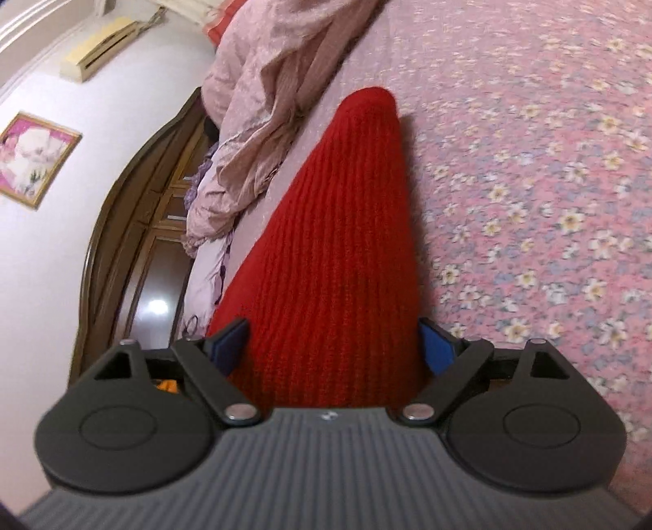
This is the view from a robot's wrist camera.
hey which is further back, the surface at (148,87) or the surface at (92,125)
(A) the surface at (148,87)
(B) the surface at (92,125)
A
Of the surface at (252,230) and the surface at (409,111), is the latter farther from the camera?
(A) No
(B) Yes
A
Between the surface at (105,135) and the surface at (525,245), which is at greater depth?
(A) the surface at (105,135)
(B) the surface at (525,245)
A
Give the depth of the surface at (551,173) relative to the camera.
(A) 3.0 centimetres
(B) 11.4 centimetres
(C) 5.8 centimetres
B
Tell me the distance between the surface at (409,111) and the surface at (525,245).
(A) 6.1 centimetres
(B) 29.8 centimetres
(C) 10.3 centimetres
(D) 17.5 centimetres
D
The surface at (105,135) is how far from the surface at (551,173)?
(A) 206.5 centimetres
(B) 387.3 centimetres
A
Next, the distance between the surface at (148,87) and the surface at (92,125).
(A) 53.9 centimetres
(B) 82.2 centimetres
A
